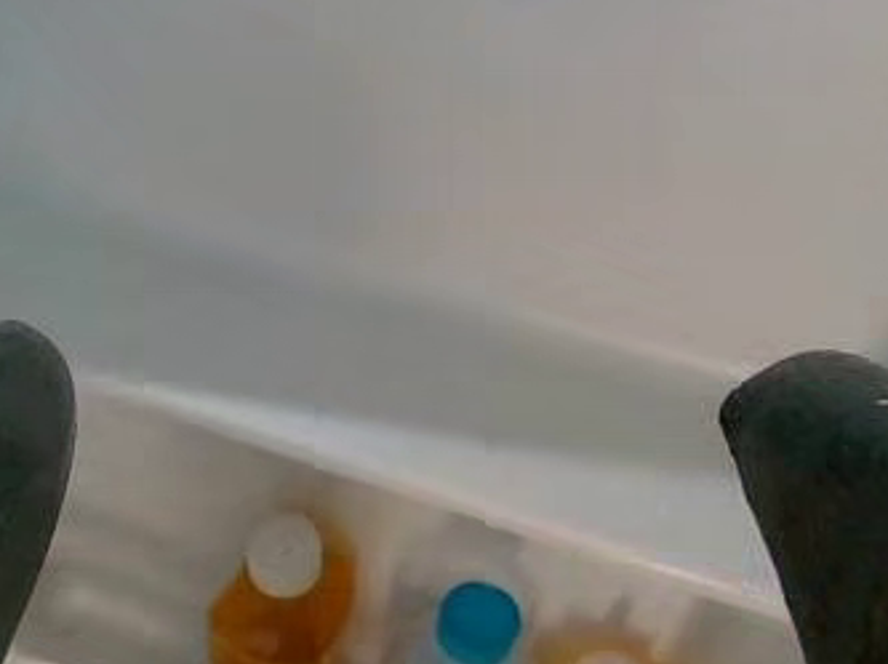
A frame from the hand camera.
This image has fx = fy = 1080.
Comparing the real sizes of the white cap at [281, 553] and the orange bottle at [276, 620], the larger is the orange bottle.
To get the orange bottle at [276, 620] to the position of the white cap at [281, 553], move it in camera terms 0.003 m right, 0.030 m up and 0.010 m back.
